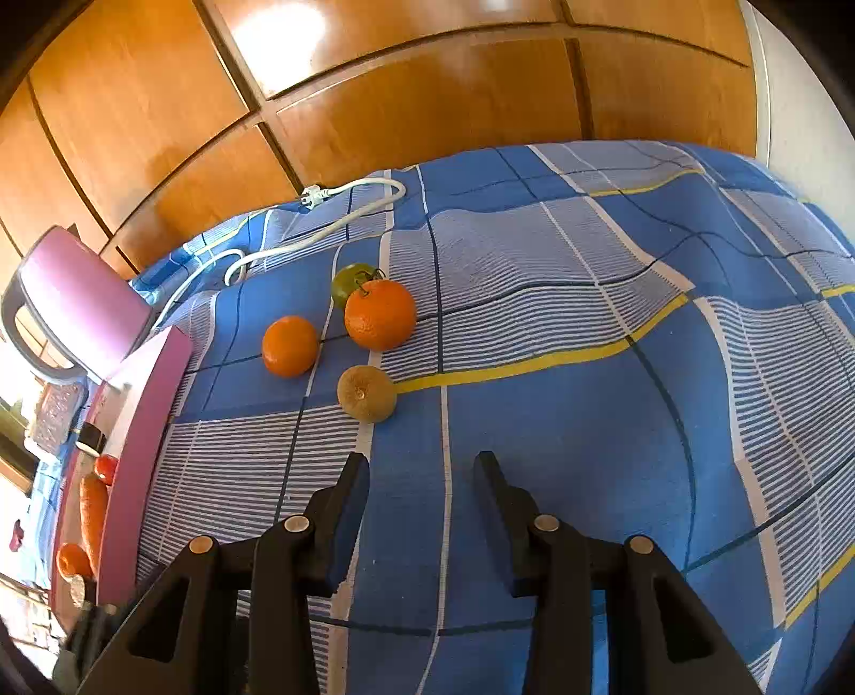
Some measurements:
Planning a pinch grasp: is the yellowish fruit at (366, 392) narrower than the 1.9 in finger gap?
yes

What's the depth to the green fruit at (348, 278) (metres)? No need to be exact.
approximately 0.19 m

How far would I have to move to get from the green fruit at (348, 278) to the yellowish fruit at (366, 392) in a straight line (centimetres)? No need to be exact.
approximately 8 cm

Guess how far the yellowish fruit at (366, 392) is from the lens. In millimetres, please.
approximately 141 mm

